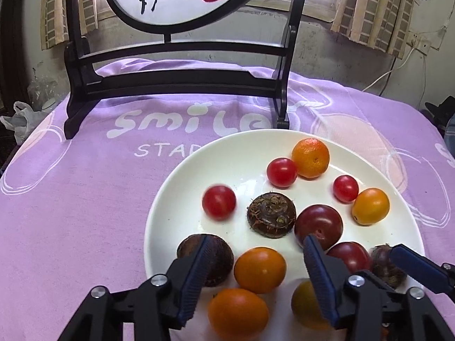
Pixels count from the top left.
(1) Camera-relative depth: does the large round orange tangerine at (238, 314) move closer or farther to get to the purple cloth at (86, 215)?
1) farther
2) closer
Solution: 1)
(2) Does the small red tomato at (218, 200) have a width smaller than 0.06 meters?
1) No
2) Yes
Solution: 2)
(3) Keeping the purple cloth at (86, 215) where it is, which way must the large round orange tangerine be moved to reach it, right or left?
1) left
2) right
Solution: 1)
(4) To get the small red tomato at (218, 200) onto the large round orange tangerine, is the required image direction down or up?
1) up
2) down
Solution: 2)
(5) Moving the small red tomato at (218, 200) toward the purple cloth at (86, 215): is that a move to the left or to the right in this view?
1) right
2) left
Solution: 2)
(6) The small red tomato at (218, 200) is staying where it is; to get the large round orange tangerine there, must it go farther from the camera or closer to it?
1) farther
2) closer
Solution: 1)
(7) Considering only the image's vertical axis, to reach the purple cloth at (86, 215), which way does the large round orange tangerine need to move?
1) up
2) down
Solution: 1)
